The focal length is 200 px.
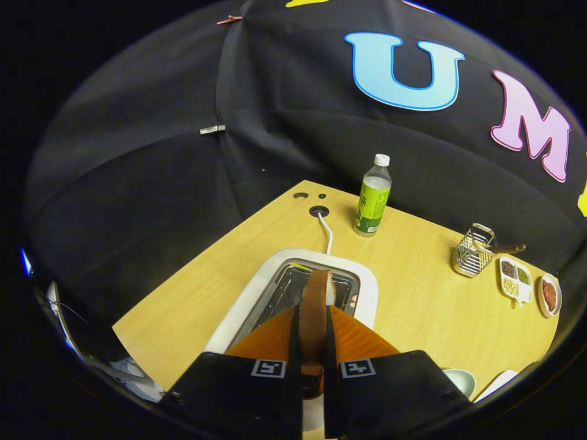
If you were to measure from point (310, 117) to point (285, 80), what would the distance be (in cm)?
17.9

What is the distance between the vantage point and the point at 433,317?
0.838 ft

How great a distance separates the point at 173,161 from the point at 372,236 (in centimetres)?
66.8

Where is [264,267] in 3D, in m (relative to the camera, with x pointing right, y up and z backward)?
(-0.030, -0.056, -0.198)

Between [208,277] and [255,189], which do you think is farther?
[255,189]

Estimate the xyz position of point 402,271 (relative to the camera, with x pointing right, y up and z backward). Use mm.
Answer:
(221, -122, -357)

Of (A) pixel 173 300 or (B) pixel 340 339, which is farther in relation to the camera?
(A) pixel 173 300

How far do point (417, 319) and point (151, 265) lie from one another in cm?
81.1

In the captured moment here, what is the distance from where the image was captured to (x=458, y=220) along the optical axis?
46.5 centimetres

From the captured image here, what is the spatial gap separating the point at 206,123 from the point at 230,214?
445 millimetres

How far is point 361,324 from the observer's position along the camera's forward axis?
0.337 ft

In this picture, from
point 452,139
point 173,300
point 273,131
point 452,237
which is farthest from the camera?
point 273,131

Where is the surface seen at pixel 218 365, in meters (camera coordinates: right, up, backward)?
(-0.034, -0.068, -0.057)

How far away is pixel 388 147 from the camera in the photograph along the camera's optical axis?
48.7 cm

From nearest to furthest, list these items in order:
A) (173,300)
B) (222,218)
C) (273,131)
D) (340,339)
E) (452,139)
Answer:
(340,339), (173,300), (452,139), (273,131), (222,218)

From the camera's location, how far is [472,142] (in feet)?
1.055

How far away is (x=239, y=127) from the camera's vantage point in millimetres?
655

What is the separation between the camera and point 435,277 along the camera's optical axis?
1.081 feet

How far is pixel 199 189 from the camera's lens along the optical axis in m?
0.687

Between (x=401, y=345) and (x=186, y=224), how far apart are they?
0.766m

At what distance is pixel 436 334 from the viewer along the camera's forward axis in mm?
224

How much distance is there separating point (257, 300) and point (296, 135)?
0.618 m

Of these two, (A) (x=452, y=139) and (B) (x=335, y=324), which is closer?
(B) (x=335, y=324)
